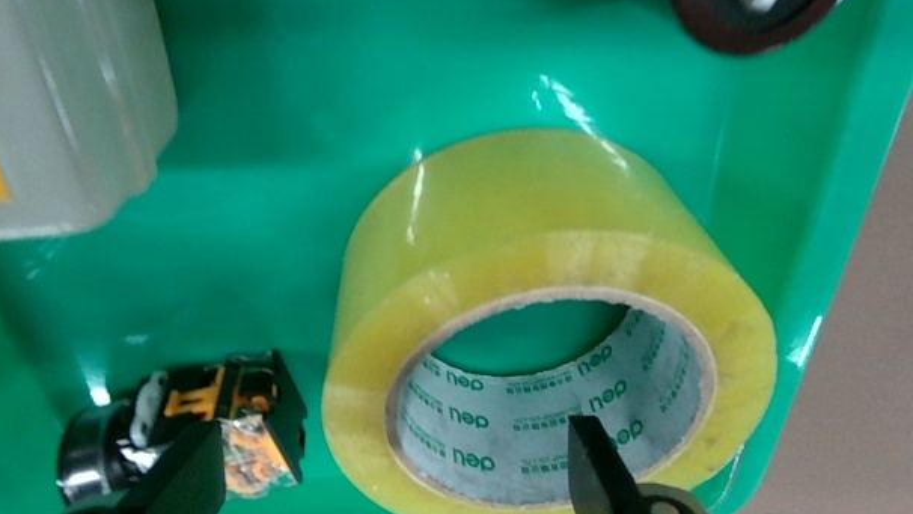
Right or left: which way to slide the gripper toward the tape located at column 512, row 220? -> Right.
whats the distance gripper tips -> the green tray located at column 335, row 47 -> Around 10.4 centimetres.
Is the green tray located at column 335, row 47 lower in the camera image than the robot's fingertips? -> No.
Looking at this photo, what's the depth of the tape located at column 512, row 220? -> Around 11.7 centimetres.
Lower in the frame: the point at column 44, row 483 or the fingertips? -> The point at column 44, row 483.
